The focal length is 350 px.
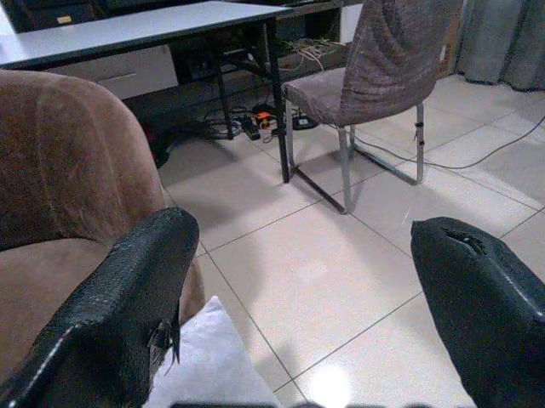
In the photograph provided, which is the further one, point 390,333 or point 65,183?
point 390,333

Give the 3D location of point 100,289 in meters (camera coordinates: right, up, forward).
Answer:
(-0.031, -0.015, 0.062)

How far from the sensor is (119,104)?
695 mm

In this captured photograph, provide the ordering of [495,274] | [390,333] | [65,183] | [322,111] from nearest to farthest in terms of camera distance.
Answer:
1. [495,274]
2. [65,183]
3. [390,333]
4. [322,111]

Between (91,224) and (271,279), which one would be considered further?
(271,279)

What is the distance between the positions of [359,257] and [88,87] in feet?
2.881

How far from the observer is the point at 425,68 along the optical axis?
106.5 cm

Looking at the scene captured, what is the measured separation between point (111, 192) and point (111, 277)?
596 mm

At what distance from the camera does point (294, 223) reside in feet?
4.213

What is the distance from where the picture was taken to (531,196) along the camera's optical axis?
1263 millimetres

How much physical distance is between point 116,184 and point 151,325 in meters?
0.589

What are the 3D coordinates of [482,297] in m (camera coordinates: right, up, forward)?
(0.042, -0.019, 0.071)

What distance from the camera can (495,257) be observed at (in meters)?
0.073

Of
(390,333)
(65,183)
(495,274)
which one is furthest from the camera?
(390,333)

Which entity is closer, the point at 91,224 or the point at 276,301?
the point at 91,224

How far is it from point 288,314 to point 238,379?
439mm

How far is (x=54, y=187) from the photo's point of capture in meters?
0.712

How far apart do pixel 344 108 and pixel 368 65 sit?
14.5 centimetres

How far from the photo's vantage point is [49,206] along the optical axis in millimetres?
744

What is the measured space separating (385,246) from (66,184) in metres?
0.922

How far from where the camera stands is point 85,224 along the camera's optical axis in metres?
0.717

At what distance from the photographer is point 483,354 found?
0.071 m

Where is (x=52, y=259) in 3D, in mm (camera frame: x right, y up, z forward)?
(-466, -117, 724)
